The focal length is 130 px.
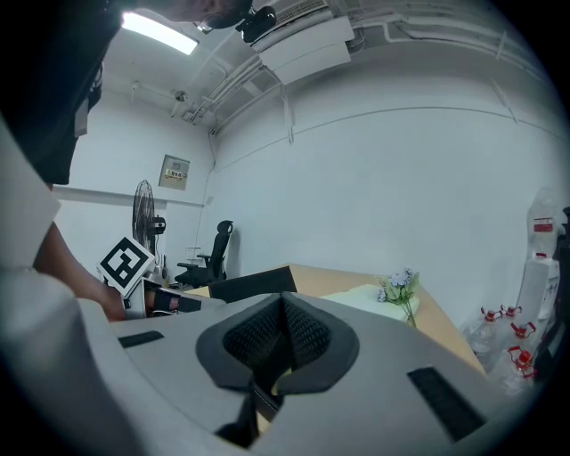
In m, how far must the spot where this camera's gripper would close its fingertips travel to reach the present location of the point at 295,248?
1.135

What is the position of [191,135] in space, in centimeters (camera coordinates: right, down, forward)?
(-166.6, -159.2, 187.8)

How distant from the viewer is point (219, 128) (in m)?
2.070

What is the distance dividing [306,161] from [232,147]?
1.445 meters

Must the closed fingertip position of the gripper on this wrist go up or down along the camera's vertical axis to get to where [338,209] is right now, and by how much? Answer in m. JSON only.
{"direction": "up", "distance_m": 0.169}

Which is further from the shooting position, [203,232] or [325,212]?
[203,232]

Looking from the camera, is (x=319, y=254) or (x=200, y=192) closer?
(x=319, y=254)

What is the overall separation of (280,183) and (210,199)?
151.5cm

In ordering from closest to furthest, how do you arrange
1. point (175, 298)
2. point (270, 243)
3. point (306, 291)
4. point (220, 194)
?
1. point (175, 298)
2. point (306, 291)
3. point (270, 243)
4. point (220, 194)

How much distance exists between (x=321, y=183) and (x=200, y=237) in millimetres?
2156

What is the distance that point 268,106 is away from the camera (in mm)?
1552

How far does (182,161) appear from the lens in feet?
6.045

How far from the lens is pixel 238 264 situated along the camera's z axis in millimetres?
1704

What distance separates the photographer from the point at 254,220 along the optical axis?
1.564m

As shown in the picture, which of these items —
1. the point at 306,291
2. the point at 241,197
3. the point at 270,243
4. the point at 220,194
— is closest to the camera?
the point at 306,291

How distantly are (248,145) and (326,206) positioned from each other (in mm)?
1433

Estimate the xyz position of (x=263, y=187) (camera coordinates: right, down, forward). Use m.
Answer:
(-0.239, -0.426, 1.513)

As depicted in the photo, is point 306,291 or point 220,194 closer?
point 306,291

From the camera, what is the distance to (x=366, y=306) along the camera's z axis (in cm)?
32.9

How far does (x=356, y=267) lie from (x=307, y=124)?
1.438 meters

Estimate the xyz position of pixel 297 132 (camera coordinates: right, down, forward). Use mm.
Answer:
(142, -996, 1288)

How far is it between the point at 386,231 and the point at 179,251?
106.53 inches

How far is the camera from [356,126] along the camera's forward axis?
93.3 cm

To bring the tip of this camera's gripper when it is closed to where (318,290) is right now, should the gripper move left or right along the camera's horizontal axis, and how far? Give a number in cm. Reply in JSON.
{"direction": "right", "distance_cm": 17.3}

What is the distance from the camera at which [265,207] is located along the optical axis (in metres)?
1.467

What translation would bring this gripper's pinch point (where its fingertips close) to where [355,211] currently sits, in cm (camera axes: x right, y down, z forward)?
(54.7, -15.0, 83.3)

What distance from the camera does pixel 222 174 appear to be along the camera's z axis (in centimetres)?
206.2
